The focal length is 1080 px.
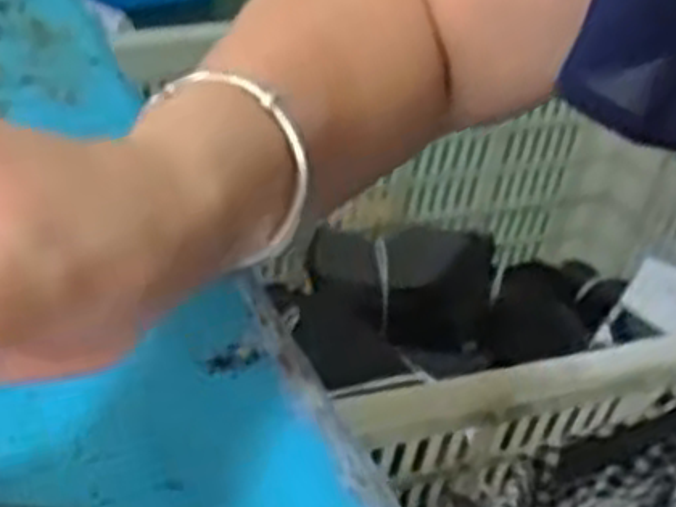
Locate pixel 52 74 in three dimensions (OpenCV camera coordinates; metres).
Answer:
(-0.132, -0.083, 0.492)

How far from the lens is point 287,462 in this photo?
304 millimetres

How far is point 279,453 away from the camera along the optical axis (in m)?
0.31

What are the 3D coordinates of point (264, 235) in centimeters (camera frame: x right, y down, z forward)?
(-2.2, -0.5, 31.3)

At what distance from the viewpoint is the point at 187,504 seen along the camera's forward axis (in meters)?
0.28

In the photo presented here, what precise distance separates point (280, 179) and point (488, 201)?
79.1cm

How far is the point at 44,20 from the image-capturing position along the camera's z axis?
1.778 ft

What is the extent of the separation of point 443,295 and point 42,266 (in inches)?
31.91

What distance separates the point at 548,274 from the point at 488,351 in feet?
0.34

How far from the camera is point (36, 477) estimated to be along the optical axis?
10.94 inches

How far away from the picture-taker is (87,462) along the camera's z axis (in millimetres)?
287

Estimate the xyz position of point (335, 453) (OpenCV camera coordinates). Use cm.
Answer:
(-0.1, 5.7, 30.9)

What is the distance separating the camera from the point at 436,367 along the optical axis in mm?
999

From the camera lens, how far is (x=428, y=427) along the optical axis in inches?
21.82

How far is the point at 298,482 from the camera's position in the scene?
298mm
